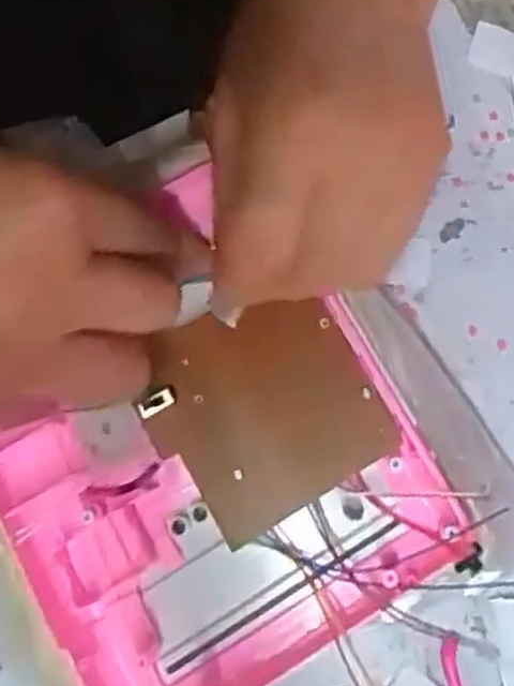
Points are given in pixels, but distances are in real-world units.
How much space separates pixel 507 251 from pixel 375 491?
11.2cm

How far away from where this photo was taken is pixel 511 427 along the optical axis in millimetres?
312

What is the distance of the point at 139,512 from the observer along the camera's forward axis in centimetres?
29.2

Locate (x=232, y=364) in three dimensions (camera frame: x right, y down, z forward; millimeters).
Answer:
(-7, 6, 286)

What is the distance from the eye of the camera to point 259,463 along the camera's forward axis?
0.932 feet

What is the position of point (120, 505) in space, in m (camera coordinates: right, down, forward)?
(-0.045, 0.052, 0.292)

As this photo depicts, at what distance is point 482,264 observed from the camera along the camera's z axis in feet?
1.037

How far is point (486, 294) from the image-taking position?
31.6 cm

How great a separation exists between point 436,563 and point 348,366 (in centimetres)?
7.1

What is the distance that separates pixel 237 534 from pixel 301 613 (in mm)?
33

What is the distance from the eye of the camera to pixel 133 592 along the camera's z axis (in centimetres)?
29.3

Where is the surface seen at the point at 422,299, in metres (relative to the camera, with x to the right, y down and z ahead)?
(0.069, -0.019, 0.319)

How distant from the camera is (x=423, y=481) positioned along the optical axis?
11.02 inches

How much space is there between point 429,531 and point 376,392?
0.049 metres

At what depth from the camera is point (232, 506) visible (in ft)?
0.927

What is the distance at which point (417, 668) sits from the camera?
12.41 inches
